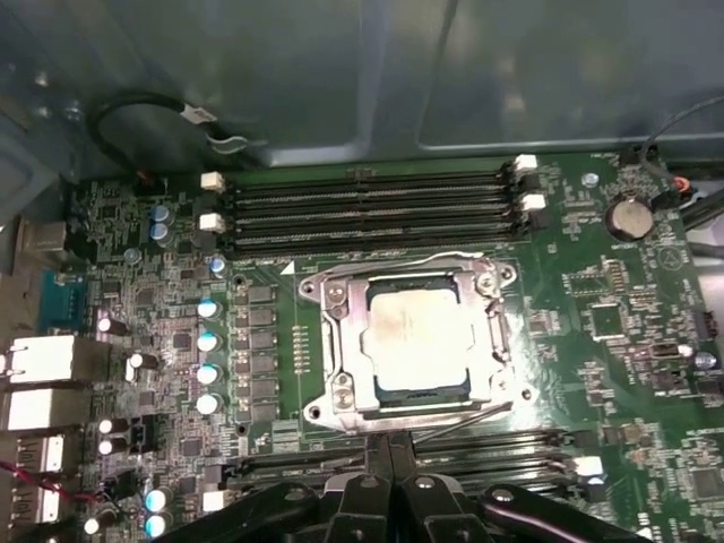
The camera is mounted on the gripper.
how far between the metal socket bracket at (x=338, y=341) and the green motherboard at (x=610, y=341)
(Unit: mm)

Around 130 mm, point to point.

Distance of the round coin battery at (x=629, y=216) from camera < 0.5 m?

Yep.

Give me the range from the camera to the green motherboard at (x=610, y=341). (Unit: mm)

213 mm from the camera.

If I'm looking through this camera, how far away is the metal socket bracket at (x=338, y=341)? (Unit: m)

Looks like 0.204 m.

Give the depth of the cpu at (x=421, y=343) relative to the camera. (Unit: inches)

The camera is 8.0 in from the cpu at (x=421, y=343).

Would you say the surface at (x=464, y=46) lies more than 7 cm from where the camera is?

Yep.

